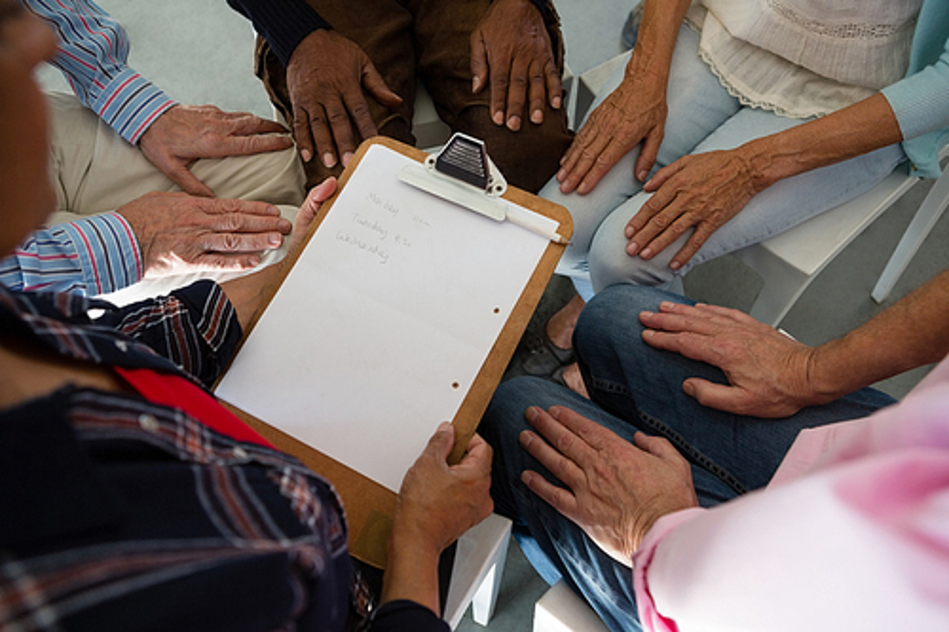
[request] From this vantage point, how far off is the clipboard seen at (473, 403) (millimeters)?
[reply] approx. 596 mm
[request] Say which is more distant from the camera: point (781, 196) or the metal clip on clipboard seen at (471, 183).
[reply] point (781, 196)
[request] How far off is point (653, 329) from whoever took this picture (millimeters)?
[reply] approx. 715 mm
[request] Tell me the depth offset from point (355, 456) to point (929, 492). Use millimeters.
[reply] approx. -181 mm
